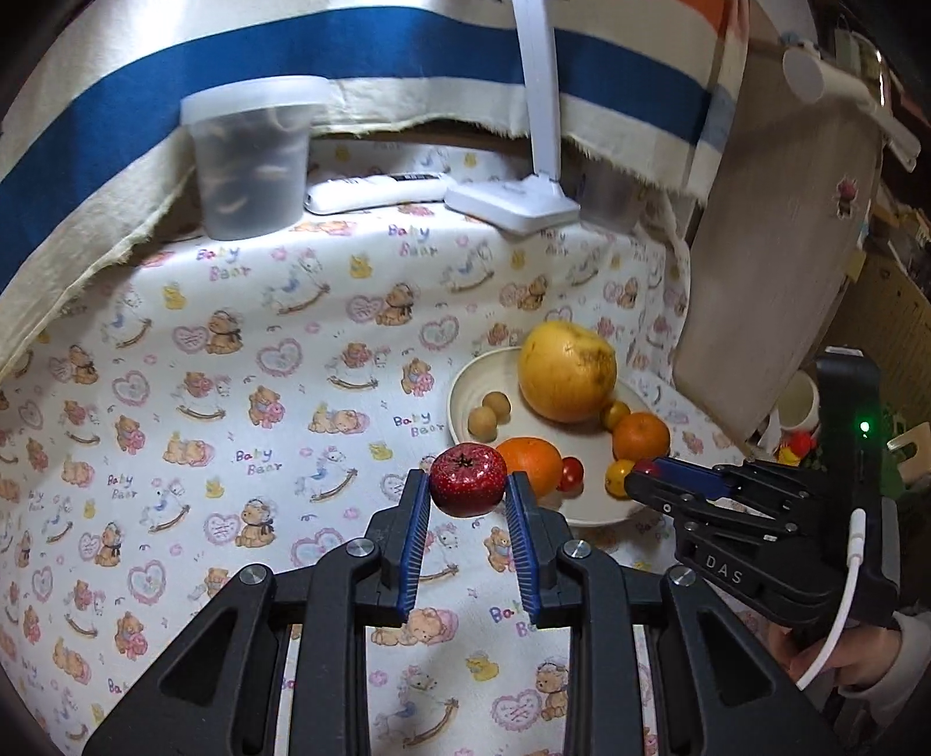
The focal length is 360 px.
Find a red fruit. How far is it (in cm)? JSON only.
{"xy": [467, 478], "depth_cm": 11.5}
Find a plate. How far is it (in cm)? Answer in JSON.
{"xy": [466, 396], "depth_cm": 29.9}
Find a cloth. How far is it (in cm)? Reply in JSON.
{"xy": [245, 373], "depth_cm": 23.2}
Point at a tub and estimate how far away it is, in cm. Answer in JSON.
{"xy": [248, 157], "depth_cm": 15.4}
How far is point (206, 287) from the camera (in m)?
0.18
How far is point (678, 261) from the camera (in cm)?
36.2
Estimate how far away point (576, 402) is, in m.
0.27
